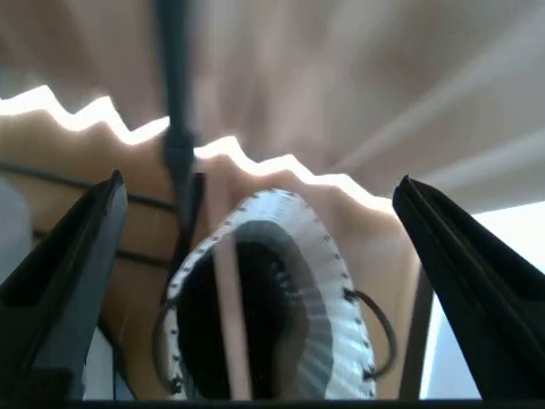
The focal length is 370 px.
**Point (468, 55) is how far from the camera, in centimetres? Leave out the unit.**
52.0

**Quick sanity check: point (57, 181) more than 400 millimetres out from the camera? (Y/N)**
Y.

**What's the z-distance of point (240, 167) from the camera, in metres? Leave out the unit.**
1.081

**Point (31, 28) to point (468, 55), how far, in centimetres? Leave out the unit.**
67.1

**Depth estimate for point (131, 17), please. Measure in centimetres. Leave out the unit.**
50.6

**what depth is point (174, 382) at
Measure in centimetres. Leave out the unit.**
52.2

